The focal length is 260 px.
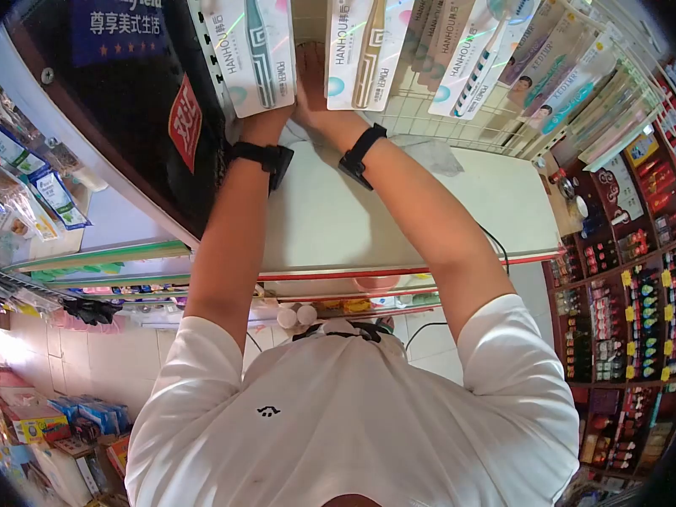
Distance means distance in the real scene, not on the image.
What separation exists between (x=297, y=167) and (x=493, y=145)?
58.6 centimetres

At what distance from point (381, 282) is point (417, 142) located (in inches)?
14.42

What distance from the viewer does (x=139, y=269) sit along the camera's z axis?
54.6 cm

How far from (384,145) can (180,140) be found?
260 millimetres

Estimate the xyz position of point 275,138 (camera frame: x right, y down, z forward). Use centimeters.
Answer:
(-8.4, -15.3, 31.6)

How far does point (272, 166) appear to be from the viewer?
333 mm

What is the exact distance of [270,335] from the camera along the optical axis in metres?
1.46

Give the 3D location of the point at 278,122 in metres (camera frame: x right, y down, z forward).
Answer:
(-0.078, -0.174, 0.306)

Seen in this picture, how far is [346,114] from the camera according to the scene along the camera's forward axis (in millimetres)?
315

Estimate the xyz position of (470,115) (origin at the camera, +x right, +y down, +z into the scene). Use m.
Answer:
(0.174, -0.176, 0.270)

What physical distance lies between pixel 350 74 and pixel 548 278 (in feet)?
7.60

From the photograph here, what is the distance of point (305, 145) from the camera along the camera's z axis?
0.51 metres

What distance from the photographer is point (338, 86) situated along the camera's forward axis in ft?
0.77

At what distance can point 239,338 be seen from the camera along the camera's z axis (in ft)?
0.92

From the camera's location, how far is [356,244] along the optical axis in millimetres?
448

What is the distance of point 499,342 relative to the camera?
207mm
